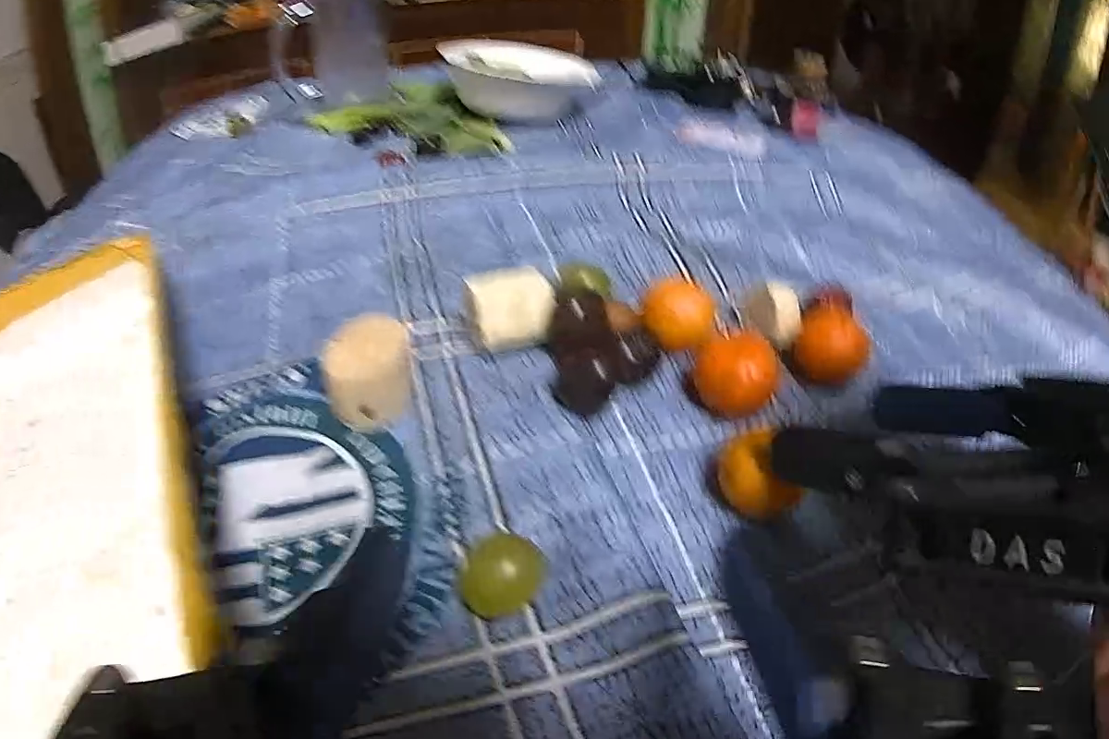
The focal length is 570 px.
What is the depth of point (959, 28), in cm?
210.4
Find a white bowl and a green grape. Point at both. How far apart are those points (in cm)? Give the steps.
White bowl: pixel (516, 82), depth ~ 43.7 cm
Green grape: pixel (500, 574), depth ~ 15.5 cm
Difference in the image plane ~ 31.4 cm
Depth difference = 43.7 - 15.5 = 28.2 cm
Distance = sqrt(difference in the image plane**2 + depth difference**2) = sqrt(31.4**2 + 28.2**2) = 42.2 cm
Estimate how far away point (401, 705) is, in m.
0.139
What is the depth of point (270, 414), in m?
0.217
